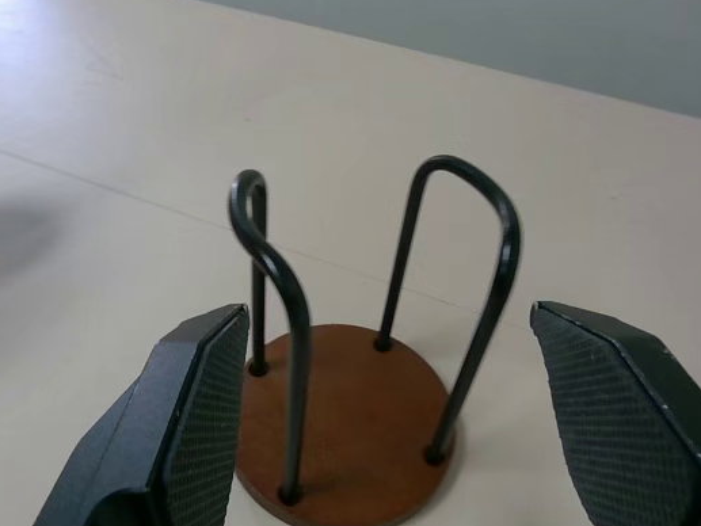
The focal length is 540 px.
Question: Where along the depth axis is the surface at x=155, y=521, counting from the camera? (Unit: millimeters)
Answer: around 59 mm

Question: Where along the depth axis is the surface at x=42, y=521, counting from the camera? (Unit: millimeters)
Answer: around 56 mm

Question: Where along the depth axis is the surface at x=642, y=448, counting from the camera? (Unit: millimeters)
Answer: around 70 mm

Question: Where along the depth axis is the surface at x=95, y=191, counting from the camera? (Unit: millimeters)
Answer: around 364 mm

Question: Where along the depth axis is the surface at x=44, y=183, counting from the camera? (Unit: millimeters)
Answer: around 366 mm

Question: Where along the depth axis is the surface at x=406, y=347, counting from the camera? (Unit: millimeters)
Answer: around 266 mm

